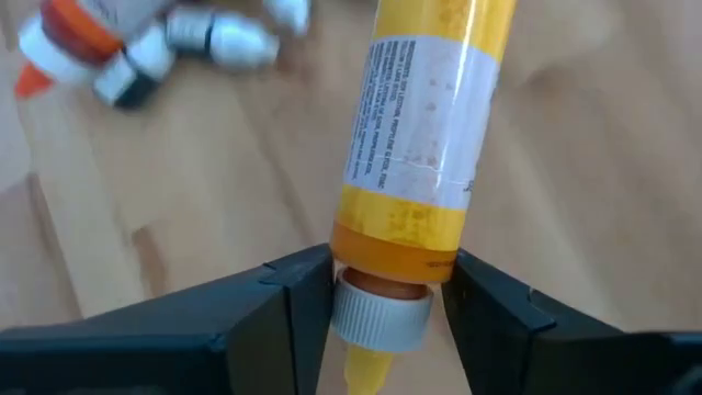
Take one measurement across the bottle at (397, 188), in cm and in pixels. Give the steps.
True span ≈ 3.1 cm
Endpoints: (344, 176), (467, 205)
Apparent span = √((467 - 344)² + (205 - 176)²) = 126 px
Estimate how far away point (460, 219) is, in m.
0.087
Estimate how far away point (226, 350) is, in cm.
3.7
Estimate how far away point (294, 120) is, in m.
0.151
